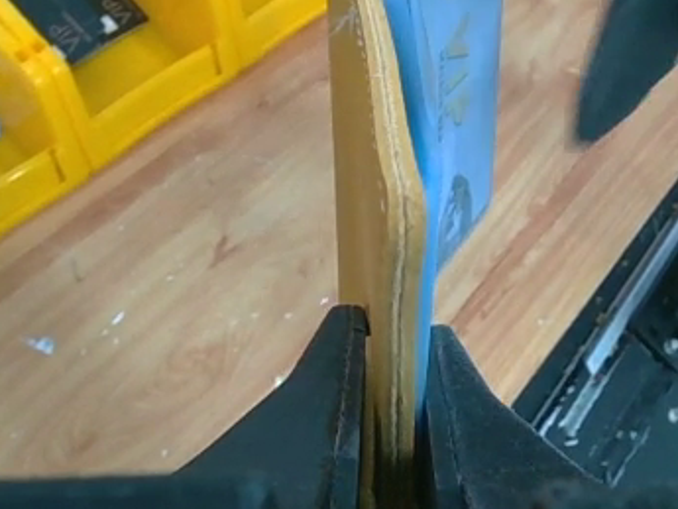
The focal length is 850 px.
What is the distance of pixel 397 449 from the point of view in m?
0.104

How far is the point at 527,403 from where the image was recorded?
573mm

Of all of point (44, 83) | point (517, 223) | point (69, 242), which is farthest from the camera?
point (517, 223)

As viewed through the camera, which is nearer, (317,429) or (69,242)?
(317,429)

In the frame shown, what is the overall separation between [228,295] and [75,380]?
0.099m

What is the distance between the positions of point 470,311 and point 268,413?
0.491m

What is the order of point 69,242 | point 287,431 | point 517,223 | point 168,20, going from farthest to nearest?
point 517,223
point 168,20
point 69,242
point 287,431

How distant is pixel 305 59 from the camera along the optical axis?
600mm

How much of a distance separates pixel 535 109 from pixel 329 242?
8.99 inches

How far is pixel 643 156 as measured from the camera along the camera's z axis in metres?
0.701

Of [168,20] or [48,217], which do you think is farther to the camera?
[168,20]

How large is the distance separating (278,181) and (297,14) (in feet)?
0.372

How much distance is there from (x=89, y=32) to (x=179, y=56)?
0.187 ft

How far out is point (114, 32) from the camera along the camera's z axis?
0.533 meters

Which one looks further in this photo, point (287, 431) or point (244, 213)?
point (244, 213)

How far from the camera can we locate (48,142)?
46.1 centimetres

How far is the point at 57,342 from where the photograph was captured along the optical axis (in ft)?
1.543

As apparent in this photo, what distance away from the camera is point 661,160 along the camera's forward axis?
70.9cm

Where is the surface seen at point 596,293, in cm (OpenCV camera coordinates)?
(19.5, 3.0, 62.9)

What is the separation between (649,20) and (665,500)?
17.5 cm

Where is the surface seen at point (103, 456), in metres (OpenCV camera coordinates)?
(-0.123, 0.106, 0.459)

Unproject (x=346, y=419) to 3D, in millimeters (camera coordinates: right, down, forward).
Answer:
(1, 19, 97)

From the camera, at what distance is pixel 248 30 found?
1.748 ft
